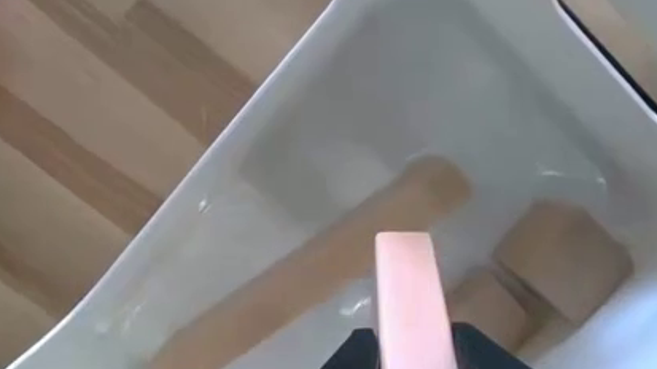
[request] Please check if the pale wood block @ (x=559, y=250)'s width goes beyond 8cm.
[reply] No
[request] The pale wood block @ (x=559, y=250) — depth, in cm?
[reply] I'd say 18.5cm.
